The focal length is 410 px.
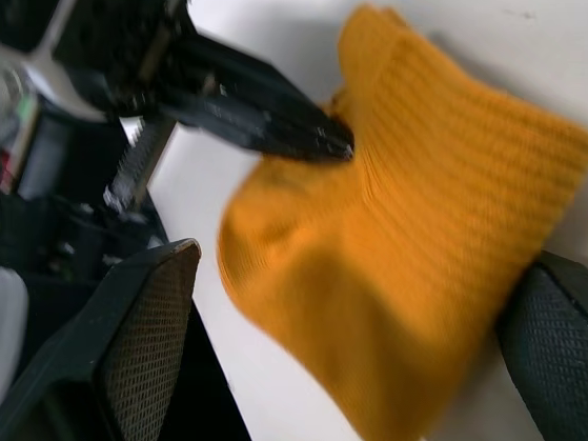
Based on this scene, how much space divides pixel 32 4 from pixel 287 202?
0.094m

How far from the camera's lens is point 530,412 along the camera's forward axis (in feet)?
0.245

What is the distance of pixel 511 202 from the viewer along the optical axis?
0.070m

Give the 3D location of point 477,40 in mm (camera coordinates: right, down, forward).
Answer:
(51, -50, 112)

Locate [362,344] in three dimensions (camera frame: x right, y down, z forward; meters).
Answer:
(0.016, 0.029, 0.096)

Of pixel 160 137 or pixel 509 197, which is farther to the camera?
pixel 160 137

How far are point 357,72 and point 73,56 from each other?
0.088 metres

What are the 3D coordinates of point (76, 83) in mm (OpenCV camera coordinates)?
(-75, -47, 141)

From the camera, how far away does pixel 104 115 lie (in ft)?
0.504

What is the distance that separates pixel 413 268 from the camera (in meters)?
0.088

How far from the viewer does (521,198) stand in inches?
2.75

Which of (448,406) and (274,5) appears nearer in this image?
(448,406)

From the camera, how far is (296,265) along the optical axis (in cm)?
11.9

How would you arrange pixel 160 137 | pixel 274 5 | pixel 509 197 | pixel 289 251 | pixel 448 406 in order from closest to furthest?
pixel 509 197, pixel 448 406, pixel 289 251, pixel 160 137, pixel 274 5

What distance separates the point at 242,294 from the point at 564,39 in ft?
0.354

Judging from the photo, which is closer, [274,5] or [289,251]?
[289,251]

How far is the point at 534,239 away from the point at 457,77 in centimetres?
3.4

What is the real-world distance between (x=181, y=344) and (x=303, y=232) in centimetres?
5.0

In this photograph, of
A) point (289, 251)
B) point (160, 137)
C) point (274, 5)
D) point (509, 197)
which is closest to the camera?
point (509, 197)

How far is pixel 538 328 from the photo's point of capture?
0.072 meters

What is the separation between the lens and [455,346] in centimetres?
8.0

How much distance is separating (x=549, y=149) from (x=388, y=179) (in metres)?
0.039

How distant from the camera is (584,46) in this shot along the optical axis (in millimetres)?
90
